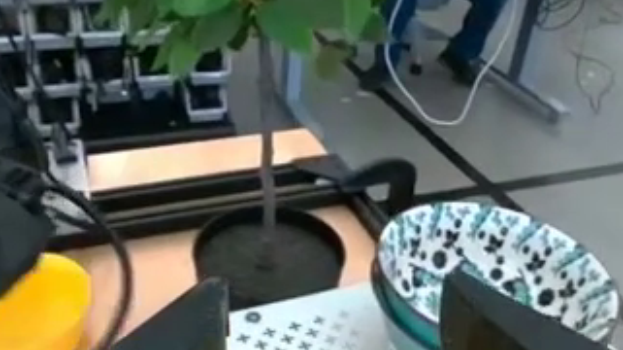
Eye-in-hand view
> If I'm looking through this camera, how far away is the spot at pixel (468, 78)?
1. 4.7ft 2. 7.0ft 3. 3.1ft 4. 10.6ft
4. 10.6ft
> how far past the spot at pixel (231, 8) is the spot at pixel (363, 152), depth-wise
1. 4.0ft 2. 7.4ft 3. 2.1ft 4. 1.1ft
2. 7.4ft
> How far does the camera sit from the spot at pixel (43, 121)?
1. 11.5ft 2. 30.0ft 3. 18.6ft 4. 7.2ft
4. 7.2ft
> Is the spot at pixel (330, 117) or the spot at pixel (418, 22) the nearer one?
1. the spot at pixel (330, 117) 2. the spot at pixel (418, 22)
1. the spot at pixel (330, 117)
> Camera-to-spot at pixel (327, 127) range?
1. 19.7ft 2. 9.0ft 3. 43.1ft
2. 9.0ft
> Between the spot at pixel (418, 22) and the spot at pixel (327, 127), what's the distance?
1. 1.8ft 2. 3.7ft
2. 3.7ft
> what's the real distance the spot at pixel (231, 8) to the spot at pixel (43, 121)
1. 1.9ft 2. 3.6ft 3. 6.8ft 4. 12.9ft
3. 6.8ft
